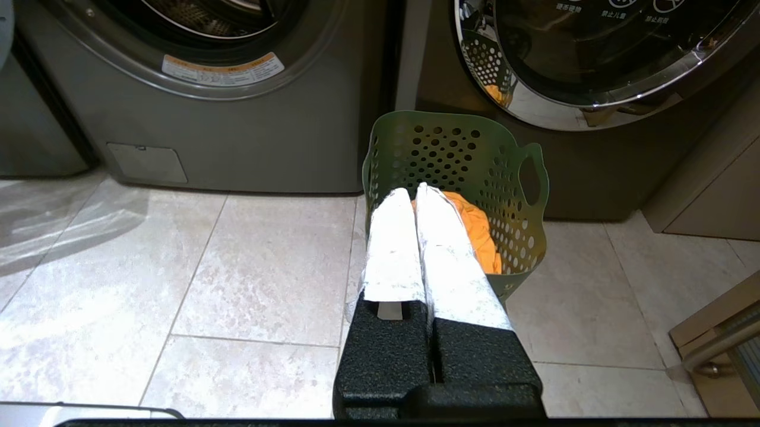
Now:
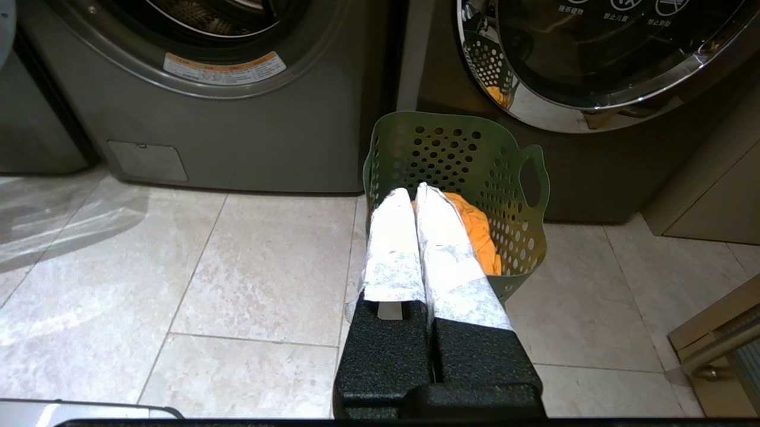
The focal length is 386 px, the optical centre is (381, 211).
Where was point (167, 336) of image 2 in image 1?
[168, 338]
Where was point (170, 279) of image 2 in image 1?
[170, 280]
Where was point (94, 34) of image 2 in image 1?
[92, 36]
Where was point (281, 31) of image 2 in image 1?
[279, 32]
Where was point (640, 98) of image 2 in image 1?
[639, 95]
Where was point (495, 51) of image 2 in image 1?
[493, 49]
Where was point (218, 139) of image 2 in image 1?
[217, 140]
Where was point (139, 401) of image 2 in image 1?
[140, 403]
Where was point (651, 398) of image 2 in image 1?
[653, 395]
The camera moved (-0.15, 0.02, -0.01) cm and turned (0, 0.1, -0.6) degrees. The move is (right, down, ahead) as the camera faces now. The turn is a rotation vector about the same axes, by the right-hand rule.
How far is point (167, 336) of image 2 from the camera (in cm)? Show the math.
Match in image 1: (168, 338)
Lens distortion: small
With the camera's turn undone = (168, 338) rotated by (0, -0.1, 0.6) degrees = (166, 336)
Disparity in x = 166 - 167 = -1 px, too small to triangulate
Depth ≈ 74.4 cm
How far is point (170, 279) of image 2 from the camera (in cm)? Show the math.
Match in image 1: (170, 280)
Lens distortion: small
With the camera's turn undone = (170, 280) rotated by (0, -0.1, 0.6) degrees = (168, 278)
Disparity in x = 168 - 170 = -2 px, too small to triangulate
Depth ≈ 82.7 cm
